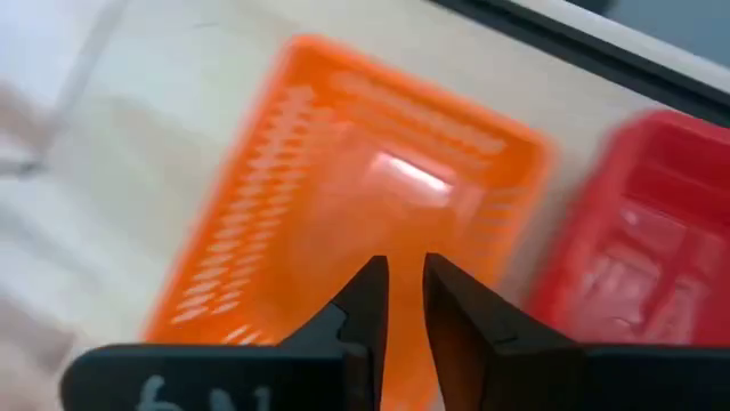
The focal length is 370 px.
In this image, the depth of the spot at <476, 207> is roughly 19 centimetres.
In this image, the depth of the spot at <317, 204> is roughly 20 centimetres.
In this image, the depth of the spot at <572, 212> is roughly 18 centimetres.
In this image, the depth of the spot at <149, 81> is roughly 23 centimetres.
